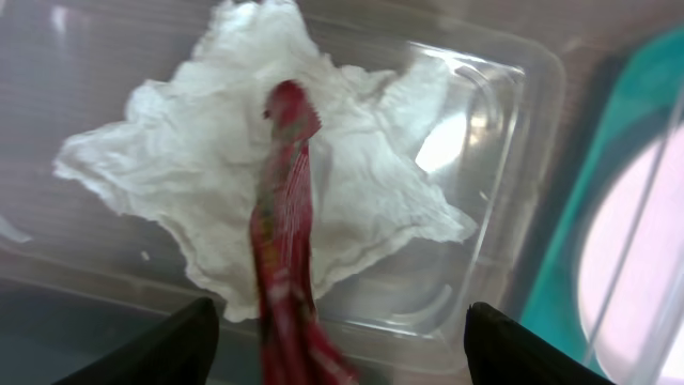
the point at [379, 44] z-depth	17.2 centimeters
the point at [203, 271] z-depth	19.0 centimeters
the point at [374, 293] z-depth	19.8 centimeters
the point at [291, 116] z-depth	15.6 centimeters
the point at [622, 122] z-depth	17.9 centimeters
